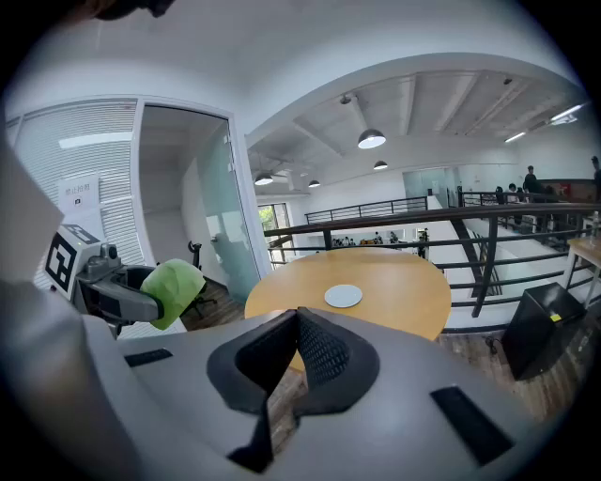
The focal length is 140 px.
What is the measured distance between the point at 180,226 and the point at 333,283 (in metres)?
4.107

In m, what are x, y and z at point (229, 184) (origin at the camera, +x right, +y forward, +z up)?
(-0.795, 1.447, 0.598)

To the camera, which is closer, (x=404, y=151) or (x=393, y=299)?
(x=393, y=299)

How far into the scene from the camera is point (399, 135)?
4.426 m

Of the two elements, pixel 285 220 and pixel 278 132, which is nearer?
pixel 278 132

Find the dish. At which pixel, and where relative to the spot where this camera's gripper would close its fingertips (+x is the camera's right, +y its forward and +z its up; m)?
(343, 295), offset (0.189, 0.452, -0.191)

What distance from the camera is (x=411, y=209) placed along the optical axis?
542.7 centimetres

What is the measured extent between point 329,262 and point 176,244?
388.5 centimetres

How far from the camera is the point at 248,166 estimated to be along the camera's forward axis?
1.464m

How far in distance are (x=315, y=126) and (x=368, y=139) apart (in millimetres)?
2404

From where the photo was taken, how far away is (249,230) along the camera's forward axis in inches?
57.62

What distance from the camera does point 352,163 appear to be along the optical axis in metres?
6.054

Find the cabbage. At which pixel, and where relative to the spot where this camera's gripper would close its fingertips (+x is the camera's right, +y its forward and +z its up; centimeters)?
[173,289], offset (-13.1, 1.2, -0.4)

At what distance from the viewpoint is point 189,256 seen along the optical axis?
318.6 cm

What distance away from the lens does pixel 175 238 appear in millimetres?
2911

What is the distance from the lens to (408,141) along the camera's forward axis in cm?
444.5

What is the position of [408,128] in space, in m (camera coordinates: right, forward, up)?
(4.352, 3.960, 4.378)

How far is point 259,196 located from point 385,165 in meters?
4.920

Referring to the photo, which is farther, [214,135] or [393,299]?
[214,135]
